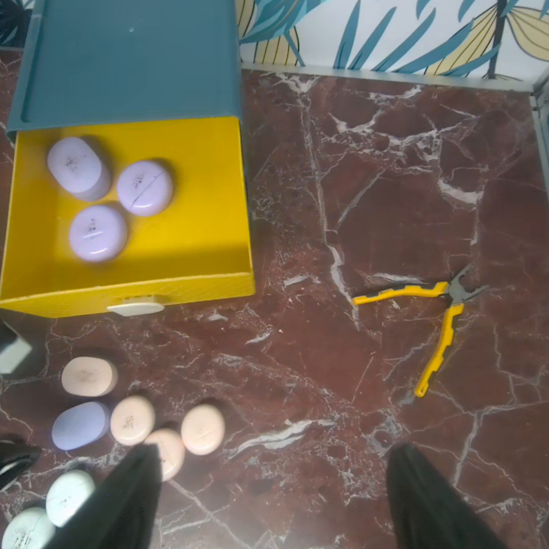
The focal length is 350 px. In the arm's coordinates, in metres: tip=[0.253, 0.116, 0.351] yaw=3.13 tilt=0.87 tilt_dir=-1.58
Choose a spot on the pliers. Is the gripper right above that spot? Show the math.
Pliers: at (452, 287)
Going straight down, the gripper lands at: (271, 432)
Gap right in the picture: about 0.234 m
Gap up in the picture: about 0.162 m
Picture right, in the arm's axes = (cos(yaw), sin(yaw)) = (cos(3.13), sin(3.13)) = (-1.000, 0.012)
Picture up, in the arm's axes = (-sin(yaw), cos(yaw)) = (-0.012, -1.000)
Move = gap right * picture right + gap up * picture up = 0.234 * (-1.000, 0.012) + 0.162 * (-0.012, -1.000) = (-0.236, -0.159) m
New position = tip + move = (0.253, 0.116) + (-0.236, -0.159) = (0.017, -0.043) m
Length of the move = sqrt((-0.236)^2 + (-0.159)^2) = 0.285 m
Lined up (within 0.02 m)? 0.285 >= 0.02, so no
